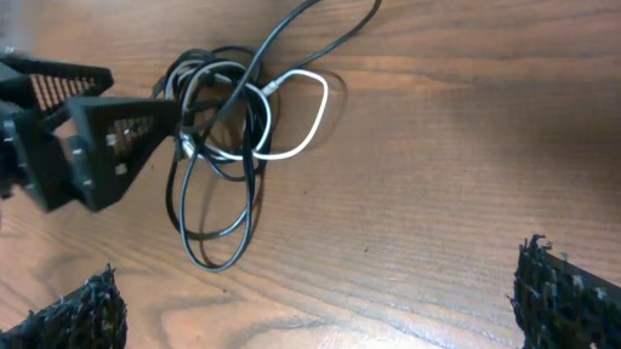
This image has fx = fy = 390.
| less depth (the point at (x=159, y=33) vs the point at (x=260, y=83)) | point at (x=260, y=83) |
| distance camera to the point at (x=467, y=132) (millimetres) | 274 |
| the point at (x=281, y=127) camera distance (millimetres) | 353 |
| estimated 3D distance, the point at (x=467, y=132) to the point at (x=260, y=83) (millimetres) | 194 |
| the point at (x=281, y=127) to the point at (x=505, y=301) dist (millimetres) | 217 |
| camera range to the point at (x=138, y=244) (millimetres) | 407 |
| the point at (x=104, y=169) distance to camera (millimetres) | 225 |
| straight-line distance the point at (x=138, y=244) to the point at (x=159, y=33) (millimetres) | 259 |
